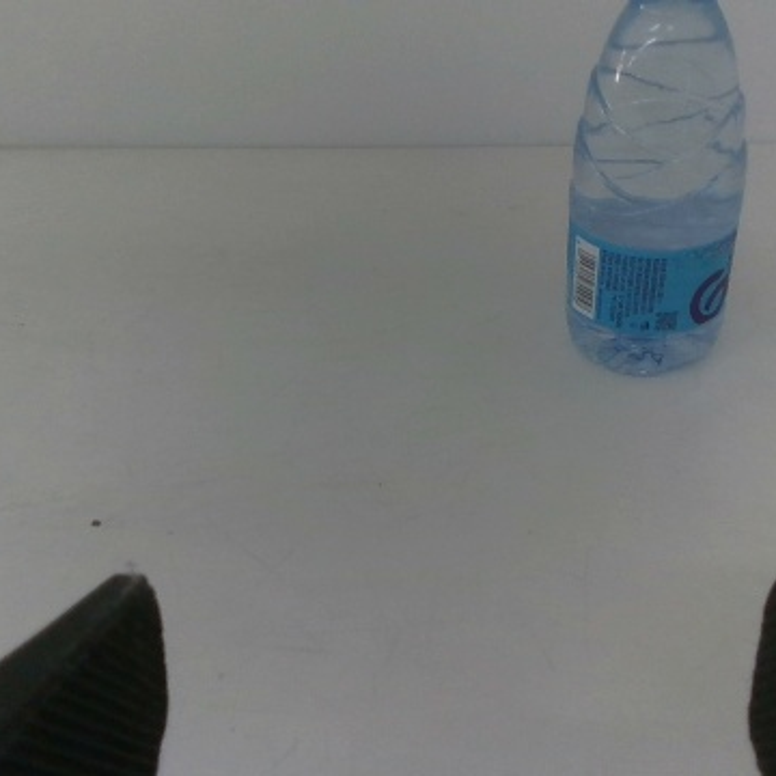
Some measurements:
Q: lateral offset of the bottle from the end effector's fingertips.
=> 0.083m right
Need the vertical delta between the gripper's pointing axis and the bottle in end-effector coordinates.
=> 0.021m up
